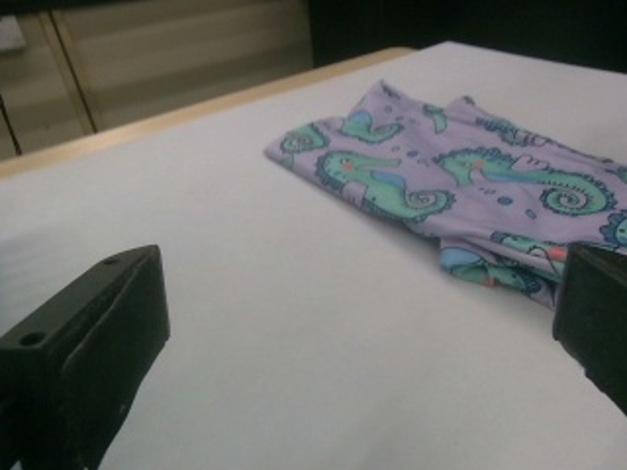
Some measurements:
the point at 443,75 depth estimate = 51.9 cm
estimated depth of the point at 557,206 = 24.3 cm
point-to-point distance the point at 447,138–the point at 249,380 = 24.9 cm
